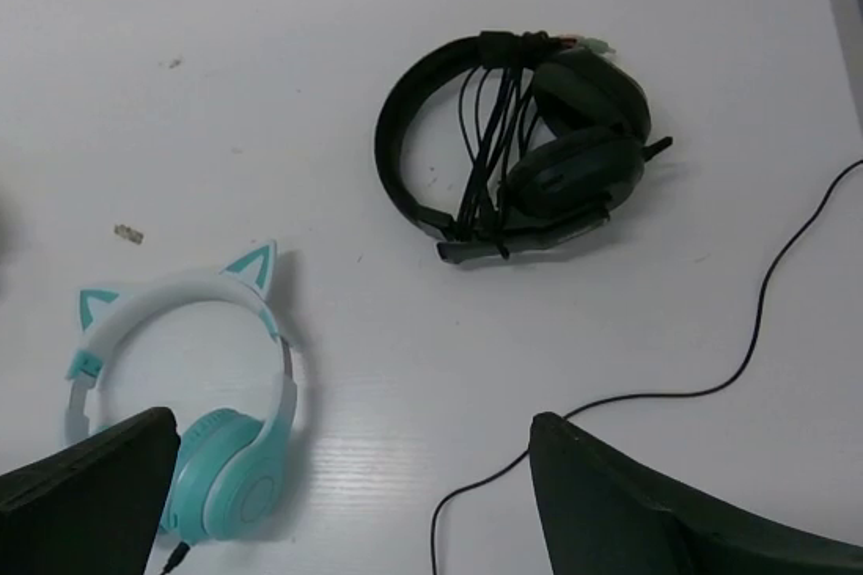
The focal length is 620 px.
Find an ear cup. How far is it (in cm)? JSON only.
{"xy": [582, 91], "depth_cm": 38.8}
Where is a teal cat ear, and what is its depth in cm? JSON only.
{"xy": [253, 271], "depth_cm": 45.5}
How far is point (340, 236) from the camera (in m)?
0.476
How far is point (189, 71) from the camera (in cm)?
54.8
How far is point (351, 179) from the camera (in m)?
0.486
